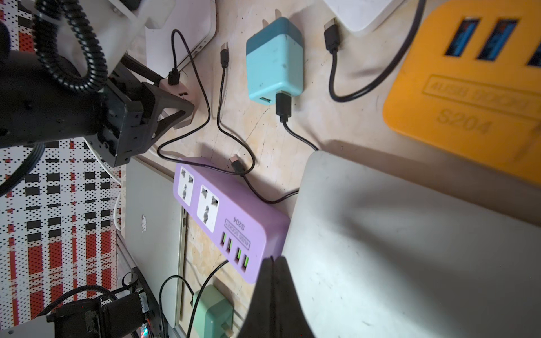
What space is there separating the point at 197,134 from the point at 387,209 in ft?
0.771

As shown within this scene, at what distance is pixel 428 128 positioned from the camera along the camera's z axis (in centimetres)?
7.8

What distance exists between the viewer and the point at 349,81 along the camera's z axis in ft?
0.418

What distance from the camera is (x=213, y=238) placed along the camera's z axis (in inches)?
7.11

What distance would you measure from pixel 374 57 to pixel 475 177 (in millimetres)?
80

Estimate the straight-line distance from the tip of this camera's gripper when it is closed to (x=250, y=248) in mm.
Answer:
56

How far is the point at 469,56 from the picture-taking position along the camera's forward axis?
7.0cm

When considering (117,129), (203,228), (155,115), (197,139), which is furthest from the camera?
(197,139)

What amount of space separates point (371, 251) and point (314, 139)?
78mm

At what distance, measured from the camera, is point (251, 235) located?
0.483ft

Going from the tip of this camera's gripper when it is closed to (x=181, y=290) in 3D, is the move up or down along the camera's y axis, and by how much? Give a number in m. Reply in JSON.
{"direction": "down", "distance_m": 0.128}

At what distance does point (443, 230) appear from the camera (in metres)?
0.088

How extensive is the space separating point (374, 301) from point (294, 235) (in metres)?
0.059

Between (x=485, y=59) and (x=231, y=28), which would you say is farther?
(x=231, y=28)

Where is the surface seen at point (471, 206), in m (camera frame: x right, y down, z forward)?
(0.086, 0.016, 0.082)

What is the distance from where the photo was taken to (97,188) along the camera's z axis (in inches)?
22.04

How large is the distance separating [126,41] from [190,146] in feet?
0.489

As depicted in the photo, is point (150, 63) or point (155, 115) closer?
point (155, 115)

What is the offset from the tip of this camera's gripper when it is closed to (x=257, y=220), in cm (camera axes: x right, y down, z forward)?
(-1.2, -1.2, 5.1)

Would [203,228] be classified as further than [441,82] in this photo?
Yes

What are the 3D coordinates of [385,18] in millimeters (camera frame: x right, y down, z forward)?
(64, -79, 108)

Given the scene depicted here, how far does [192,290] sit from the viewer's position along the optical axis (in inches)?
10.81

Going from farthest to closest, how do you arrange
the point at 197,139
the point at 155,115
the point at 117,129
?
the point at 197,139, the point at 155,115, the point at 117,129

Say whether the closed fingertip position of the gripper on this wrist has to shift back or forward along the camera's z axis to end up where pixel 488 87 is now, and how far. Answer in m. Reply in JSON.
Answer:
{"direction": "back", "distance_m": 0.028}

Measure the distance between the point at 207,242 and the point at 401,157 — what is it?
0.765 ft

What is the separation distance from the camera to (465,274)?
0.273ft

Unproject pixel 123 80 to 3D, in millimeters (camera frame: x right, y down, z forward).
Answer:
(-122, -66, 155)
